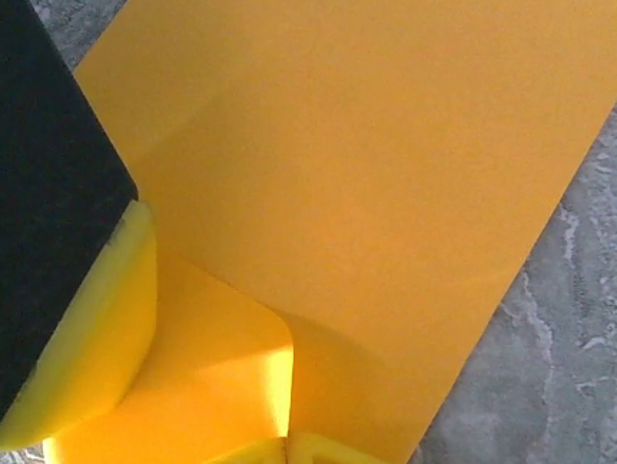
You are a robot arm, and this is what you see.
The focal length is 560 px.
How far does the camera sit from the sheet at (394, 123)?
a) 171 mm
b) 71 mm
c) 265 mm
d) 110 mm
d) 110 mm
Can you measure pixel (212, 82) to the sheet at (394, 123)?
a) 56 mm
b) 26 mm
c) 82 mm
d) 38 mm
d) 38 mm
closer to camera: pixel (203, 102) or pixel (128, 254)?
a) pixel (203, 102)
b) pixel (128, 254)
b) pixel (128, 254)
Depth to pixel (301, 267), please.
a) 61 mm
b) 104 mm
b) 104 mm
So how far away from us is pixel (212, 82) in this picture?
a) 243 mm
b) 116 mm
c) 507 mm
b) 116 mm
